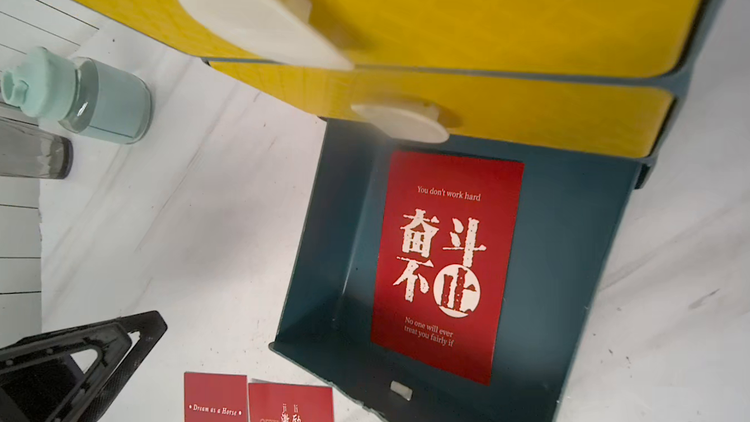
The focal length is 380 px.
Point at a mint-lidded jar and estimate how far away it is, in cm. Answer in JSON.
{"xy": [81, 93], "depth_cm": 40.2}
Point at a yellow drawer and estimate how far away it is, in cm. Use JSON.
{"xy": [569, 116], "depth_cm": 12.3}
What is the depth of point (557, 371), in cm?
23.3
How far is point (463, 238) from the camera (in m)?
0.267
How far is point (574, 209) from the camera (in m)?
0.232
